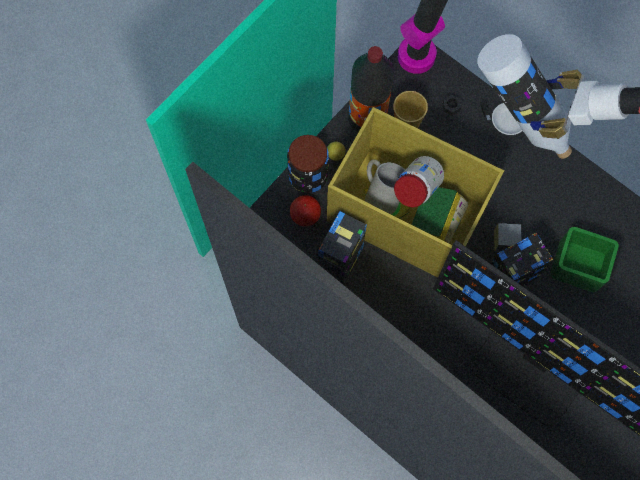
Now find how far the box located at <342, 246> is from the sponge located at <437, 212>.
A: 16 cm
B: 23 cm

B: 23 cm

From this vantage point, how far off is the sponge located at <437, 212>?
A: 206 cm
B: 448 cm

A: 206 cm

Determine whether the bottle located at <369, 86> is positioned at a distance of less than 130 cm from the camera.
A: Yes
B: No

B: No

